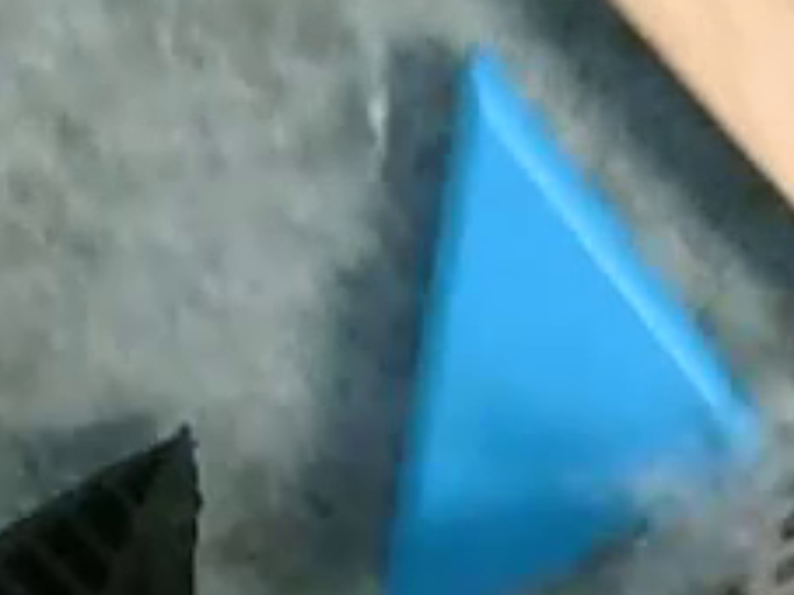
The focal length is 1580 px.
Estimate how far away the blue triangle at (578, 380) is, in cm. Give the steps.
Physical size ≈ 2.4 cm
Edges: (423, 357), (748, 407)
Apparent size = √((748 - 423)² + (407 - 357)²) = 329 px
Depth = focal length · physical size / apparent size = 1580 · 2.4 / 329 = 11.5 cm
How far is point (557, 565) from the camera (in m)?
0.116
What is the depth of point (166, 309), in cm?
12.1
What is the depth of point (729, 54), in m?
0.100
